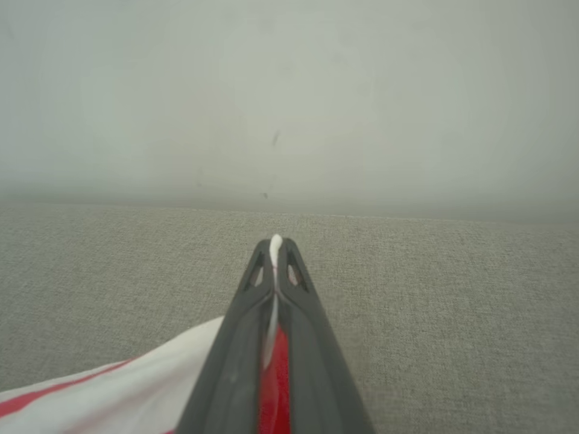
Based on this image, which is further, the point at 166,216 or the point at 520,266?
the point at 166,216

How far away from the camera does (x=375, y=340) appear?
13.6 centimetres

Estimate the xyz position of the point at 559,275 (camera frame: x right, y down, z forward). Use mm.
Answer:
(142, 30, 150)

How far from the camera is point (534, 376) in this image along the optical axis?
4.54 inches

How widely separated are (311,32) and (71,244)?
0.272 m

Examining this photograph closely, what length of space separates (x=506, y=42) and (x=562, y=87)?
72 mm

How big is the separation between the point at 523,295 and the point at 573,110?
0.808ft

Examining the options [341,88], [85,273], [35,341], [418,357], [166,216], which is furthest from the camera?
[341,88]

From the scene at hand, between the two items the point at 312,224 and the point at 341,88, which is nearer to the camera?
the point at 312,224

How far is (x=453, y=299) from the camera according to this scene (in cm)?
14.7

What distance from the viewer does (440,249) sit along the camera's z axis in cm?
17.5

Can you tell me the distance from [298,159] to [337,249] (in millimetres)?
205

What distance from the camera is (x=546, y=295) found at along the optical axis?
14.2 centimetres

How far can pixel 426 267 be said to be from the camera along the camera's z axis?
165mm

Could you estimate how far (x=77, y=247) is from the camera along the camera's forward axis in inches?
8.57

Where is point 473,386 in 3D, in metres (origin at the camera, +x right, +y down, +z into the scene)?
(0.076, 0.070, 0.116)

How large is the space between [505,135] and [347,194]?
17.6 cm

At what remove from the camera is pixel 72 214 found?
0.260 metres

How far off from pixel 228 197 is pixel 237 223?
207 millimetres

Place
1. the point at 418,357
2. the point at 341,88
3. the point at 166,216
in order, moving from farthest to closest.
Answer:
the point at 341,88
the point at 166,216
the point at 418,357

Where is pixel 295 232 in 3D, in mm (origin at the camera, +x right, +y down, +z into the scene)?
(4, 11, 203)

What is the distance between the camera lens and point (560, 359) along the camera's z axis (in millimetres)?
119

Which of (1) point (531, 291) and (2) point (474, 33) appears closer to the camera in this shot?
(1) point (531, 291)
